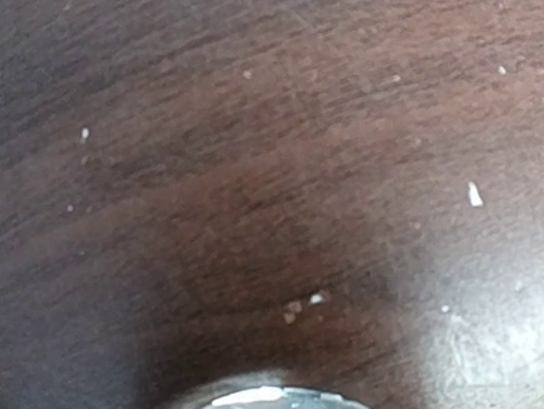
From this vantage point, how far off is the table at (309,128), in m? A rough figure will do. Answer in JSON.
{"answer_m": 0.08}

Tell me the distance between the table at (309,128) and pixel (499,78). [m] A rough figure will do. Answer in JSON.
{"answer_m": 0.04}

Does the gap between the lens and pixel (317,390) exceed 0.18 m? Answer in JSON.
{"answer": false}

